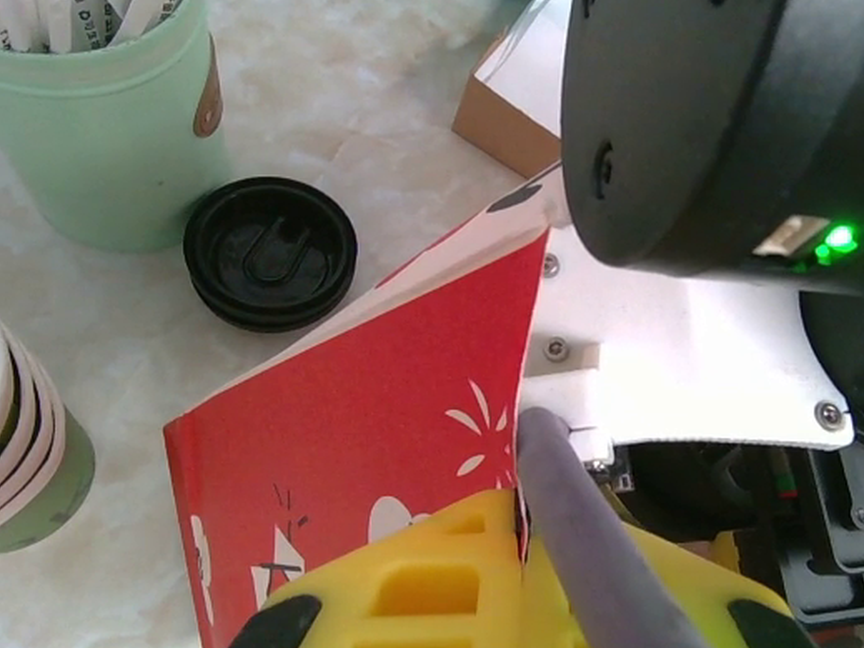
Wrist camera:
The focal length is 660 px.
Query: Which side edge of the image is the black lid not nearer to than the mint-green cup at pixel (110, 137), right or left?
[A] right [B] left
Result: [B]
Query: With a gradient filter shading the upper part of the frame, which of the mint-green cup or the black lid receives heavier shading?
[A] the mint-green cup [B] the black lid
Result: [A]
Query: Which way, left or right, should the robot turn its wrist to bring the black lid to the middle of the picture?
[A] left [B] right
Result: [A]
